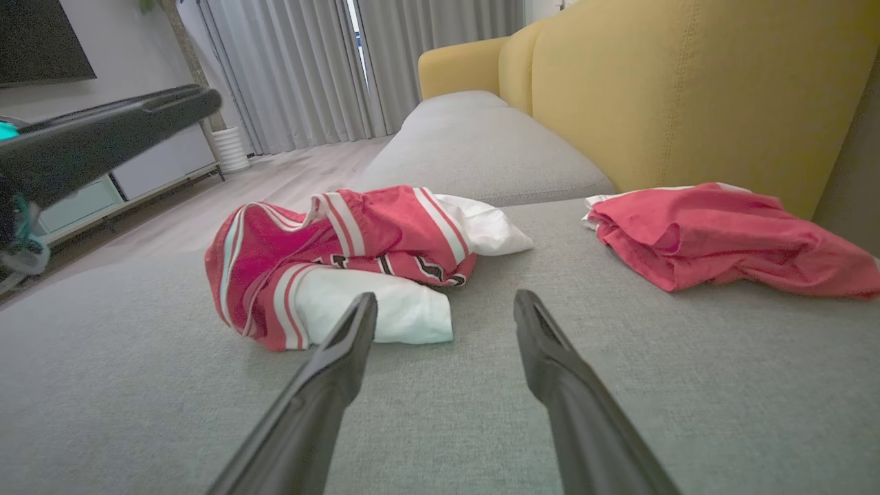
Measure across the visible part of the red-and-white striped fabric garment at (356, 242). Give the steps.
Real size ≈ 17.3 cm
Edges: (214, 301), (441, 208)
Size in the image = sqrt((441 - 214)^2 + (301 - 208)^2) = 245 px
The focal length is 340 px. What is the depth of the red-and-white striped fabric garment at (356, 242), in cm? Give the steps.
Depth = focal length * real size / size in the image = 340 * 17.3 / 245 = 24.0 cm
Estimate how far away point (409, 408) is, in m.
0.200
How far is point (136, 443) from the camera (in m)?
0.206
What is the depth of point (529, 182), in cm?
61.6
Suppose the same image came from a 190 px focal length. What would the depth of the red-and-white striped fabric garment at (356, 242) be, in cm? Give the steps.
Depth = focal length * real size / size in the image = 190 * 17.3 / 245 = 13.4 cm
